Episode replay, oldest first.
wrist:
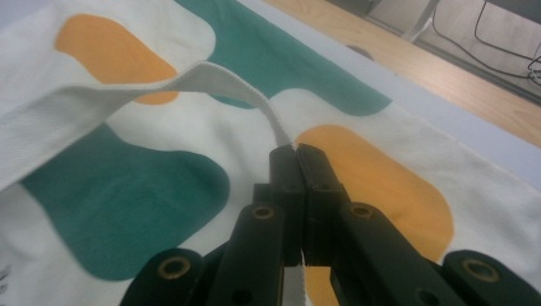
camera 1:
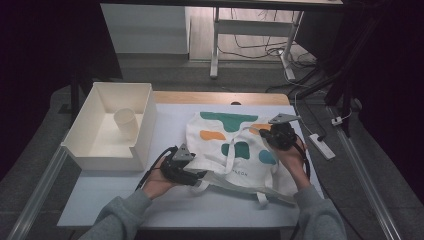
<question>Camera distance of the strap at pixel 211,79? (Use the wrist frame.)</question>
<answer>Estimated at 0.147 m.</answer>
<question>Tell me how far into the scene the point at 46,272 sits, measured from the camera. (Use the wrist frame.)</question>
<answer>It's about 0.122 m away.</answer>
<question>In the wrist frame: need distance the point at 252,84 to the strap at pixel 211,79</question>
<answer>~0.063 m</answer>
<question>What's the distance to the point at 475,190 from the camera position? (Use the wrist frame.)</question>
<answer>Roughly 0.163 m.</answer>
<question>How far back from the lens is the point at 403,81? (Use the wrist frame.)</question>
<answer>Roughly 0.293 m from the viewpoint.</answer>
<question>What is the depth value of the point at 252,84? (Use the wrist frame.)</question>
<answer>Roughly 0.206 m from the viewpoint.</answer>
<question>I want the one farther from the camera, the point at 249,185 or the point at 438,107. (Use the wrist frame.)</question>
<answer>The point at 438,107, I'd say.</answer>
